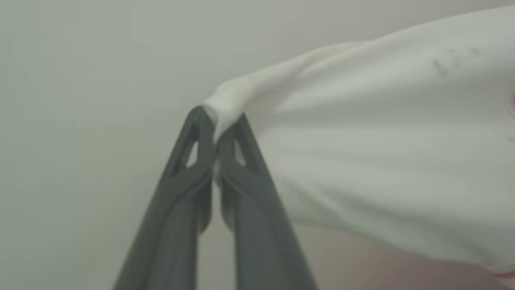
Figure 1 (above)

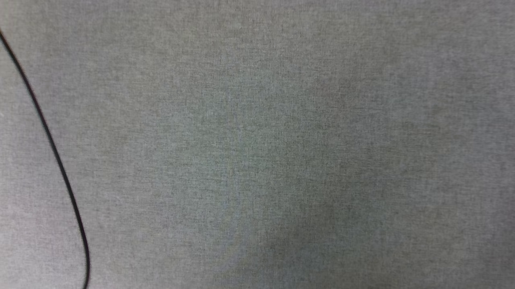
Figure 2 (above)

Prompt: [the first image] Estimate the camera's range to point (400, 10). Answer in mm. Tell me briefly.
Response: 276 millimeters.

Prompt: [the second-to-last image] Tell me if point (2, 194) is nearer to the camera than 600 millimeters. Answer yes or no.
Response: yes

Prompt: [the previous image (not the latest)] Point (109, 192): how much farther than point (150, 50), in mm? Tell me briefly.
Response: That's about 44 millimeters.

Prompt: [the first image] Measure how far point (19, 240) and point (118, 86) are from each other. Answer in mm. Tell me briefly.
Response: Somewhere around 171 millimeters.

